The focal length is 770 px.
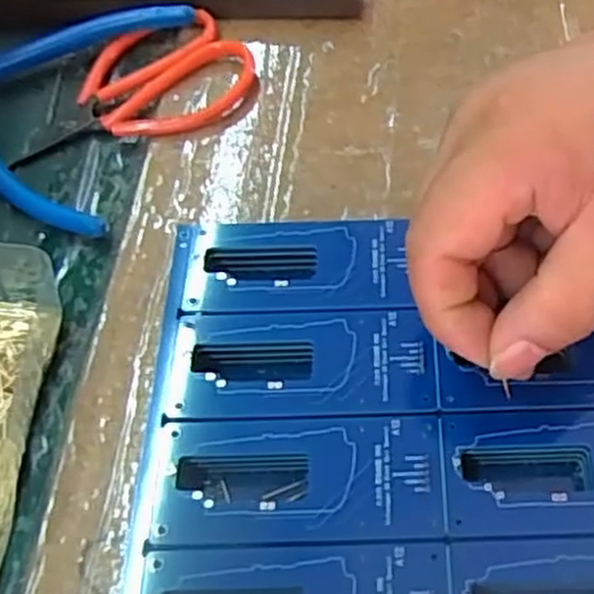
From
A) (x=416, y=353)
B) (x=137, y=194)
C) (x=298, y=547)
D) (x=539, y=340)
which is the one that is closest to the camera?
(x=539, y=340)

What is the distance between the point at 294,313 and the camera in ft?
0.92

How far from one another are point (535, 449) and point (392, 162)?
0.15m

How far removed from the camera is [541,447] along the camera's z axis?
9.51 inches

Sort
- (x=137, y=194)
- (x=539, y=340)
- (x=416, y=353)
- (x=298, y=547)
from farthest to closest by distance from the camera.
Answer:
(x=137, y=194) > (x=416, y=353) > (x=298, y=547) > (x=539, y=340)

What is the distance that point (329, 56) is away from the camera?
375mm

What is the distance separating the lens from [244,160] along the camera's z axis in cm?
34.3

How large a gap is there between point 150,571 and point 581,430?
0.14 meters

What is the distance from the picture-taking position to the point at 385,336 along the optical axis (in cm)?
27.0

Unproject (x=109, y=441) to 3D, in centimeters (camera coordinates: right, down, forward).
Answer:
(-6.5, 5.1, 28.1)

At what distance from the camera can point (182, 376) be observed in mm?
270

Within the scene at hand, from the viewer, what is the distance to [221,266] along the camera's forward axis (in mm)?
294

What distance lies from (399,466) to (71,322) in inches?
5.80

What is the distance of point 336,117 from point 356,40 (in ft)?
0.18

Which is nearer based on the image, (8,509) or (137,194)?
(8,509)

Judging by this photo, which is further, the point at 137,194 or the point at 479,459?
the point at 137,194

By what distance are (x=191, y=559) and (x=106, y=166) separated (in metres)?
0.19

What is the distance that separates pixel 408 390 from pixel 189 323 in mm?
82

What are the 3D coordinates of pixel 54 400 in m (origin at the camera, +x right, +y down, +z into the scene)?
(-0.088, 0.038, 0.298)

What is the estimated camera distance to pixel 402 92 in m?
0.36

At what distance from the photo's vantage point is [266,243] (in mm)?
297

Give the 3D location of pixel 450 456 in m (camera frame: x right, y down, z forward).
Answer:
(0.049, 0.051, 0.244)

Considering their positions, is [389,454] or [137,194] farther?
[137,194]
